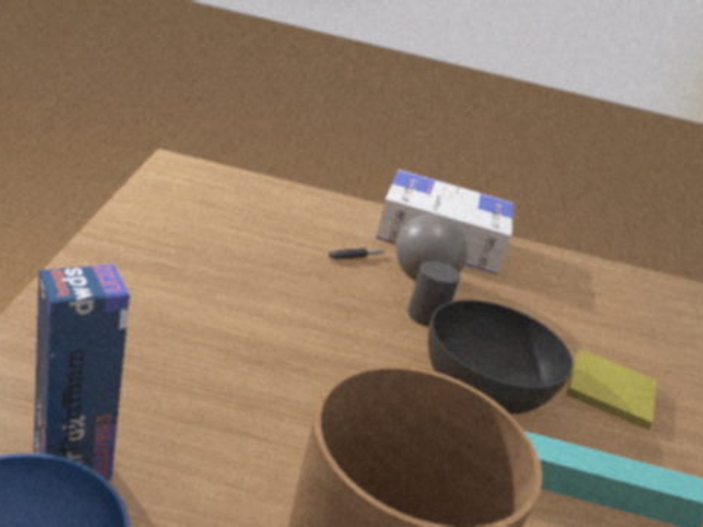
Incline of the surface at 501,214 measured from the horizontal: 0 degrees
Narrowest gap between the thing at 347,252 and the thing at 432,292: 68 mm
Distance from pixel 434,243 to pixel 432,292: 48 mm
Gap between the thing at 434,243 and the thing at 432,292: 12 mm
